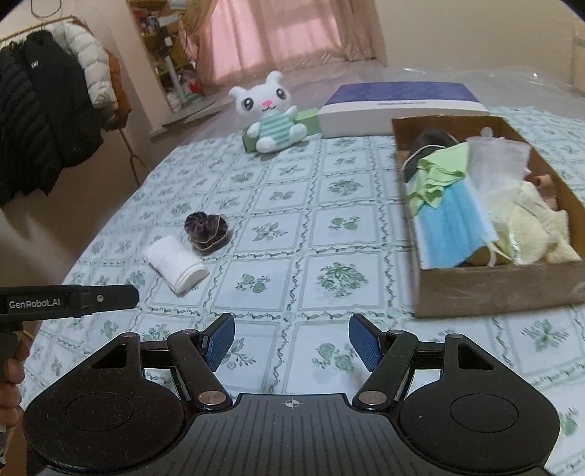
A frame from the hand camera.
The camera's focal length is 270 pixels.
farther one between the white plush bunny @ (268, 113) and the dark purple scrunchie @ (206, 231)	white plush bunny
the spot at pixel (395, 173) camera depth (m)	0.389
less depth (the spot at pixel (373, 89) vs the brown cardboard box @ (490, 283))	brown cardboard box @ (490, 283)
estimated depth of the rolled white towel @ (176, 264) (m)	0.324
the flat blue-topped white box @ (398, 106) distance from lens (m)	0.449
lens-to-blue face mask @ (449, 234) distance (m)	0.238
